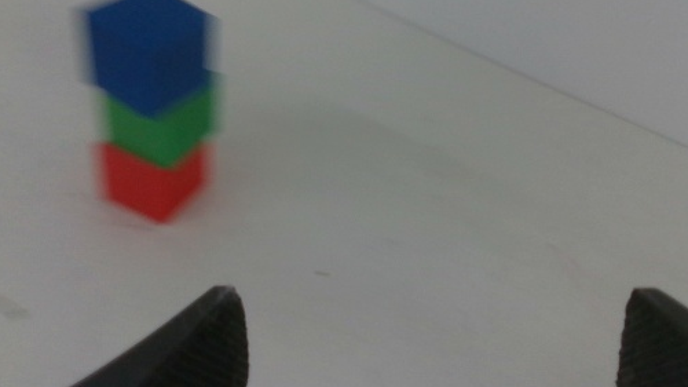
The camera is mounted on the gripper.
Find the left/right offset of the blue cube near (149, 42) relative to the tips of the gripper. left 148 millimeters
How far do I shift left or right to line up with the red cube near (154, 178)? left 172 millimeters
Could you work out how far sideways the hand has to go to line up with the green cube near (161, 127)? left 156 millimeters
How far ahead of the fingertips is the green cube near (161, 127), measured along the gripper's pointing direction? 264 millimeters
